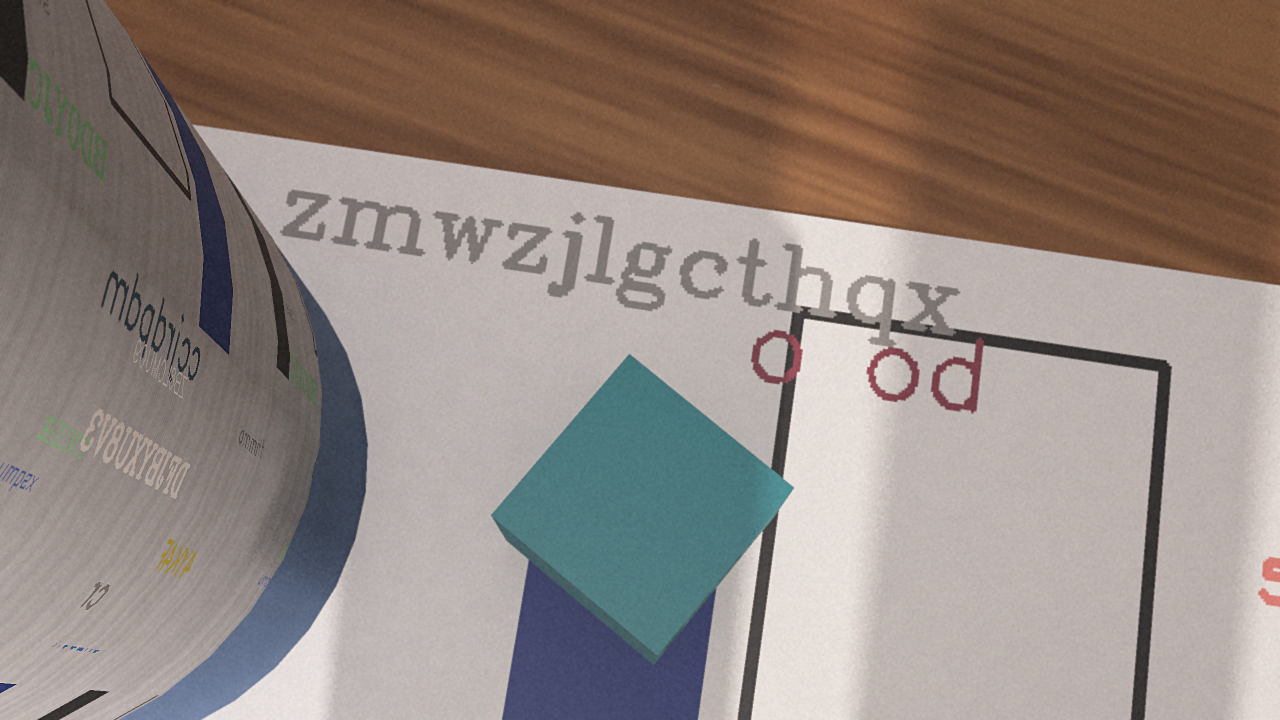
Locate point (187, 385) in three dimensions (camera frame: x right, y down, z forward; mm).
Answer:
(-43, 2, 151)

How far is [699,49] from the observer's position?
0.269 m

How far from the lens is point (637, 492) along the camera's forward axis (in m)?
0.221

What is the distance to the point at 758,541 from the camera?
0.818 ft

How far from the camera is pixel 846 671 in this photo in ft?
0.803

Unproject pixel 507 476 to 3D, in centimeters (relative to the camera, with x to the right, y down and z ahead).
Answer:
(-2.1, 1.8, 25.1)

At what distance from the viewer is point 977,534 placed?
250 mm

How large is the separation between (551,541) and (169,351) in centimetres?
8.5

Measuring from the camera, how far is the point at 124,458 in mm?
140

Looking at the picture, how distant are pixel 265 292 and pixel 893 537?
0.368 feet

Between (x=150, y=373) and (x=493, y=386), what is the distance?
4.59 inches

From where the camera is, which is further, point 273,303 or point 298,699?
point 298,699

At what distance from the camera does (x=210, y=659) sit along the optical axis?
8.16 inches

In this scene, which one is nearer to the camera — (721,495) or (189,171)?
(189,171)

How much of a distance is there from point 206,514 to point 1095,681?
0.143 meters

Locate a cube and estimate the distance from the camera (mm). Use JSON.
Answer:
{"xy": [641, 508], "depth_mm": 220}

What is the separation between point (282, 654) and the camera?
0.242m

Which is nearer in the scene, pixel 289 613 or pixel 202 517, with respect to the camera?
pixel 202 517
